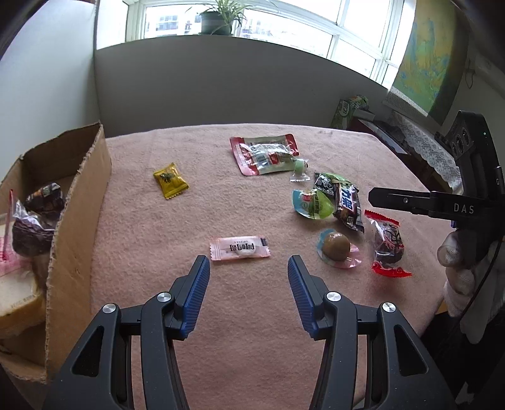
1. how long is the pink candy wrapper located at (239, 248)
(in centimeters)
roughly 5.0 cm
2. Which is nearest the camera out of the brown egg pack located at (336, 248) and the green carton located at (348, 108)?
the brown egg pack
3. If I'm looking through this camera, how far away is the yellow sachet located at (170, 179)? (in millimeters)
roughly 200 mm
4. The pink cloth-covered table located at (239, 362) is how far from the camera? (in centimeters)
roughly 10.1 cm
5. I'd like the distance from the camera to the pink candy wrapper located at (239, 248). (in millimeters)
roughly 160 mm
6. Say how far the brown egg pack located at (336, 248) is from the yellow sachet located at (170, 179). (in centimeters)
roughly 18.3 cm
